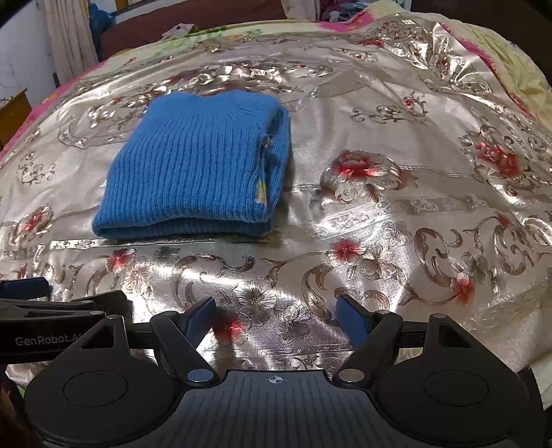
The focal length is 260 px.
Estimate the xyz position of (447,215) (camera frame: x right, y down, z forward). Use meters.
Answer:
(0.152, -0.021, 0.194)

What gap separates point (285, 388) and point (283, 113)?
0.295 meters

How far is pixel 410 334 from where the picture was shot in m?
0.083

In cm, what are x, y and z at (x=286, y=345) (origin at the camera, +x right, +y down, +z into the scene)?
(0.6, 6.6, 15.0)

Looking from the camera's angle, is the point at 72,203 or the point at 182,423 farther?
the point at 72,203

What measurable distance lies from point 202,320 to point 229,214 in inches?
3.40

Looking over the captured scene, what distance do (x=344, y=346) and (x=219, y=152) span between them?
176 mm

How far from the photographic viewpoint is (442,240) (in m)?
0.179

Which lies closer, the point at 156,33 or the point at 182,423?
the point at 182,423

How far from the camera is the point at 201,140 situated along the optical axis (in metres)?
0.209

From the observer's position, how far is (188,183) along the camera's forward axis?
189mm

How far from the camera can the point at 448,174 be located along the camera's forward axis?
23.4 cm

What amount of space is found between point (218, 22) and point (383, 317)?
7.116 ft

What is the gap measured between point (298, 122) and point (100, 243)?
26.6 cm

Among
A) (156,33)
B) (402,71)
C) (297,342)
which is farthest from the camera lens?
(156,33)

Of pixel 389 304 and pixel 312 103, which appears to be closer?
pixel 389 304

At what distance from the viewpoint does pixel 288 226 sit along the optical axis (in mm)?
212

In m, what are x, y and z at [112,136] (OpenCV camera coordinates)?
(-0.272, -0.168, 0.336)

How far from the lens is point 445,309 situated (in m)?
0.151

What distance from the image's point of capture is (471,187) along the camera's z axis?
22.1cm

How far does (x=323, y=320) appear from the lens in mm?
155

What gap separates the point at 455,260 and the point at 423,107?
320 mm

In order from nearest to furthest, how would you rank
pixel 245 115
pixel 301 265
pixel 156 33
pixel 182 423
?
pixel 182 423, pixel 301 265, pixel 245 115, pixel 156 33
